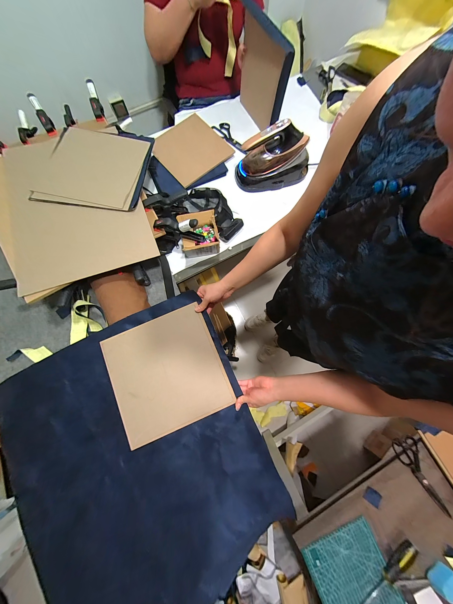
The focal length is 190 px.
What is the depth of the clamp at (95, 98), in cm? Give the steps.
Edges: (87, 79), (102, 122)
Physical span: about 18.2 cm
Span in the image = sqrt((102 - 87)^2 + (122 - 79)^2) = 46 px
Distance = focal length * physical span / span in the image = 190 * 18.2 / 46 = 75.2 cm
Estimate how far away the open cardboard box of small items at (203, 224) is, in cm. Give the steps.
Edges: (195, 212), (202, 256)
Physical span: about 16.4 cm
Span in the image = sqrt((202 - 195)^2 + (256 - 212)^2) = 45 px
Distance = focal length * physical span / span in the image = 190 * 16.4 / 45 = 69.2 cm
